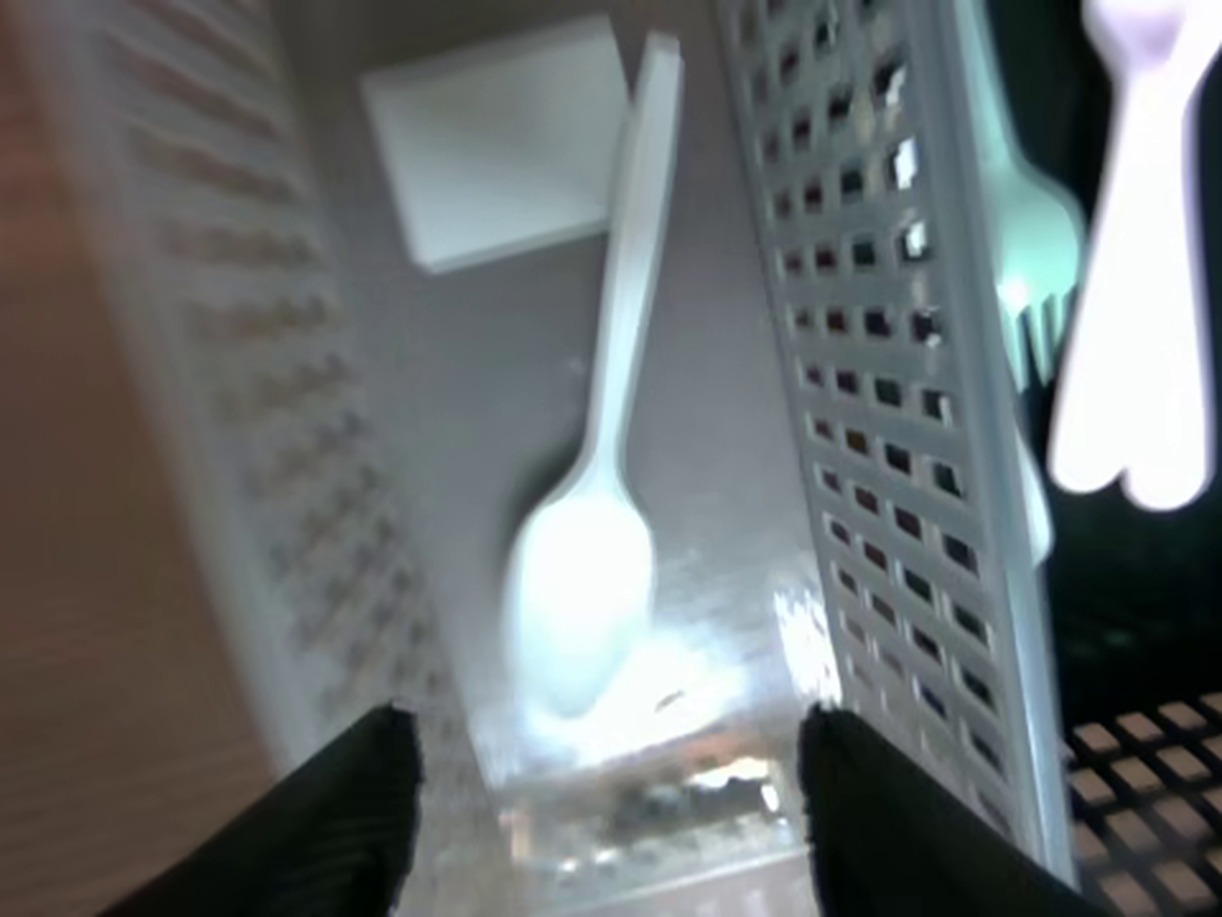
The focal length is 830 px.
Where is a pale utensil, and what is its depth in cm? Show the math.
Pixel: (581, 556)
Opposite edges: (567, 715), (624, 139)
Apparent size = sqrt((624 - 567)**2 + (715 - 139)**2) = 579 px
Physical size ~ 15.3 cm
Depth = focal length * physical size / apparent size = 830 * 15.3 / 579 = 21.9 cm
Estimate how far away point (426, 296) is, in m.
0.21
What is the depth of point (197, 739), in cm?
22.7
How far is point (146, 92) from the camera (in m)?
0.13
